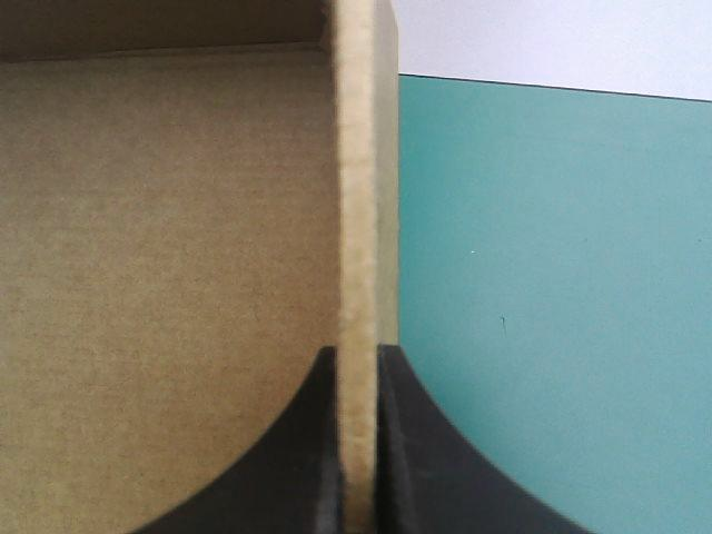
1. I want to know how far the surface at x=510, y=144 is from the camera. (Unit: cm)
Roughly 46.2 centimetres.
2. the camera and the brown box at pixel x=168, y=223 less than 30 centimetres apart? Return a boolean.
true
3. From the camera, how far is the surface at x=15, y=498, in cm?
The surface at x=15, y=498 sits about 18.1 centimetres away.
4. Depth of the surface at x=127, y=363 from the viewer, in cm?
17.6 centimetres from the camera.
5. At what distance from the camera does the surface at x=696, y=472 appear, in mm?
341 millimetres or so.
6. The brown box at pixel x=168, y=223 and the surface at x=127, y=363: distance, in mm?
That's roughly 47 millimetres.
